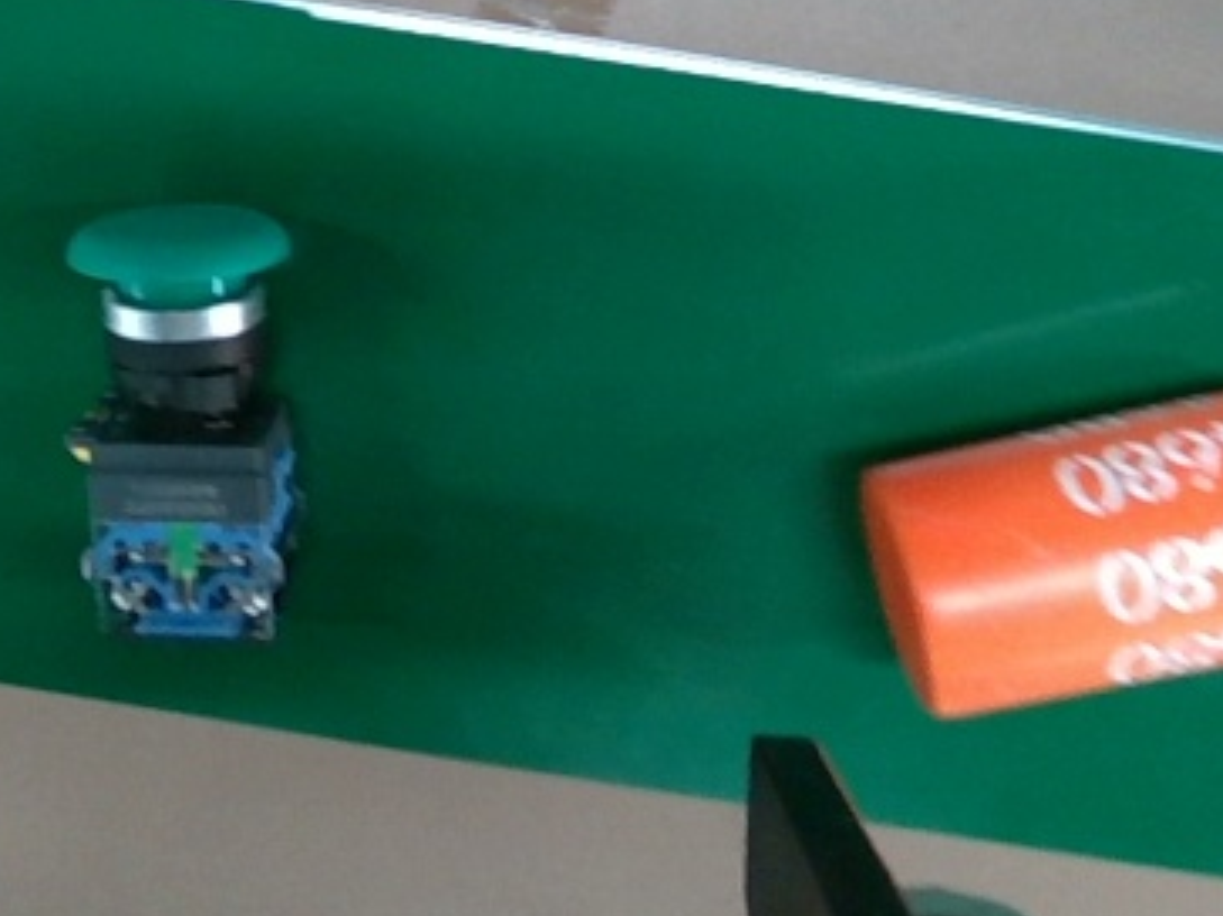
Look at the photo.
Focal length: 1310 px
**Give the true size of the green-capped button @ 173,257 along its longest axis.
A) 4 centimetres
B) 2 centimetres**
A)

**Let me know the depth of the green-capped button @ 173,257.
A) 6 centimetres
B) 12 centimetres
C) 23 centimetres
D) 44 centimetres**
C)

